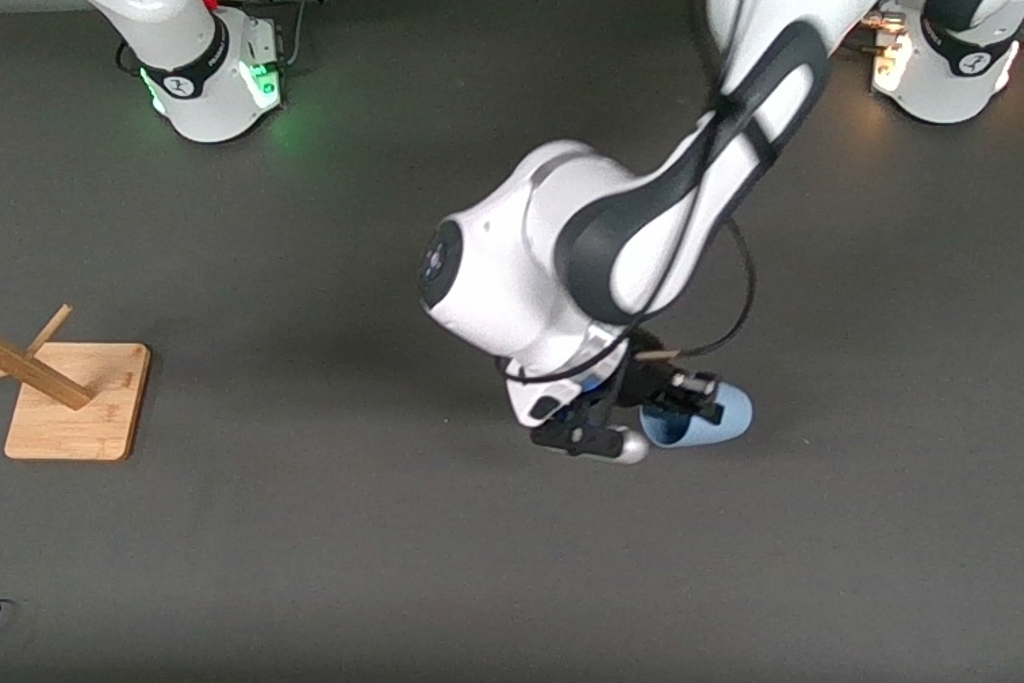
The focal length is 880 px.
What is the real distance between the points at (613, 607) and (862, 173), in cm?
67.5
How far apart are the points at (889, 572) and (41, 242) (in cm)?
118.9
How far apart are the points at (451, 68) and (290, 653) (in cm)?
83.3
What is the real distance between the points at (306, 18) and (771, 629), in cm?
109.0
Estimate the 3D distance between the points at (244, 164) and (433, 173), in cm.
27.4
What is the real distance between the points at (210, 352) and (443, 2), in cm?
63.7
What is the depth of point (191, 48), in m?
1.123
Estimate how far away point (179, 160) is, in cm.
125.8
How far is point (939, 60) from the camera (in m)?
1.146
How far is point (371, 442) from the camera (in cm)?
110.2
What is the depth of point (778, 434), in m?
1.081
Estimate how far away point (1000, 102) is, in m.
1.229
